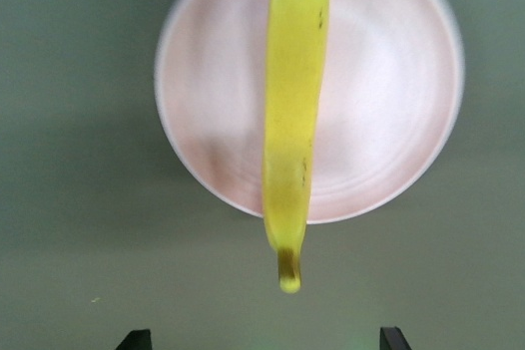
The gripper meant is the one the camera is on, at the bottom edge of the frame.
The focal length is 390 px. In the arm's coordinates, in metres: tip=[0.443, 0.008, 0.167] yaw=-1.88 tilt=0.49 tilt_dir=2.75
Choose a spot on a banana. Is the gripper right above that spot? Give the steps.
Banana: at (293, 124)
Where the gripper would land: (281, 178)
Offset right in the picture ≈ 0.009 m
Offset up in the picture ≈ 0.038 m
Picture right, in the arm's axes = (cos(yaw), sin(yaw)) = (cos(-1.88), sin(-1.88)) = (-0.304, -0.953)
Picture up, in the arm's axes = (-sin(yaw), cos(yaw)) = (0.953, -0.304)
Move = offset right × picture right + offset up × picture up = 0.009 × (-0.304, -0.953) + 0.038 × (0.953, -0.304) = (0.033, -0.020) m
New position = tip + move = (0.443, 0.008) + (0.033, -0.020) = (0.476, -0.012) m
Length of the move = √(0.033² + (-0.020)²) = 0.039 m
Lined up (within 0.02 m)? 0.039 ≥ 0.02, so no
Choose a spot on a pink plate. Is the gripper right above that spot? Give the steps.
Pink plate: at (389, 105)
Where the gripper would land: (281, 178)
Offset right in the picture ≈ 0.074 m
Offset up in the picture ≈ 0.040 m
Picture right, in the arm's axes = (cos(yaw), sin(yaw)) = (cos(-1.88), sin(-1.88)) = (-0.304, -0.953)
Picture up, in the arm's axes = (-sin(yaw), cos(yaw)) = (0.953, -0.304)
Move = offset right × picture right + offset up × picture up = 0.074 × (-0.304, -0.953) + 0.040 × (0.953, -0.304) = (0.016, -0.083) m
New position = tip + move = (0.443, 0.008) + (0.016, -0.083) = (0.459, -0.075) m
Length of the move = √(0.016² + (-0.083)²) = 0.085 m
Lined up (within 0.02 m)? 0.085 ≥ 0.02, so no
